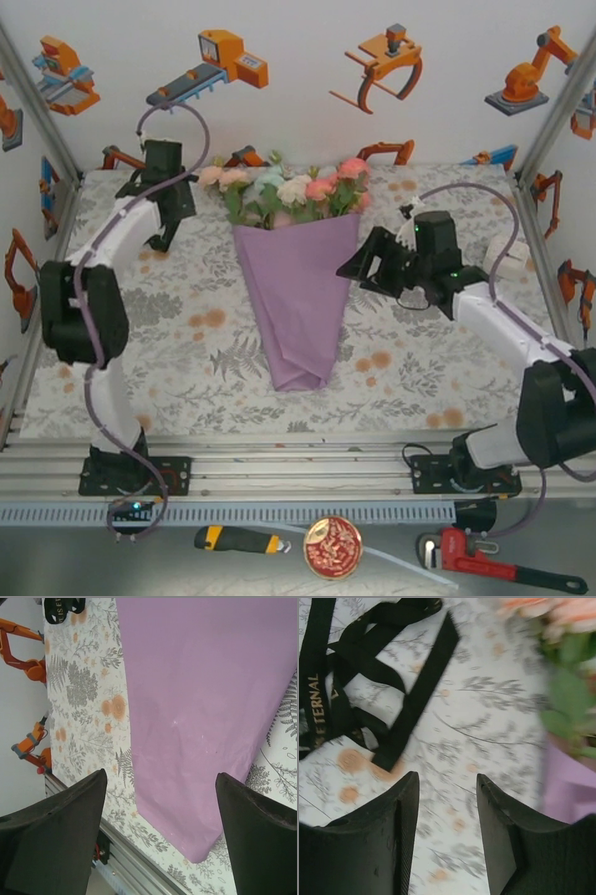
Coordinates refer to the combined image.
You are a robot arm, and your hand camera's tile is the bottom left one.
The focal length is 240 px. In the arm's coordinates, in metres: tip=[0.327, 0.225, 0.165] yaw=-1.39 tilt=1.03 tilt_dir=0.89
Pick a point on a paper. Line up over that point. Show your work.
Paper: at (211, 709)
Spot straight below the gripper: (270, 748)
Gap right in the image: about -0.059 m
Gap up in the image: about 0.039 m
Image right, in the arm's axes = (cos(yaw), sin(yaw)) = (cos(-1.39), sin(-1.39)) = (0.180, -0.984)
Image up, in the arm's axes = (-sin(yaw), cos(yaw)) = (0.984, 0.180)
Move = gap right * image right + gap up * image up = -0.059 * (0.180, -0.984) + 0.039 * (0.984, 0.180) = (0.028, 0.065) m
New position = tip + move = (0.327, 0.225) + (0.028, 0.065) = (0.355, 0.290) m
Length of the move = sqrt(0.028^2 + 0.065^2) = 0.071 m
Lined up to begin with (within 0.02 m)? 0.071 >= 0.02, so no
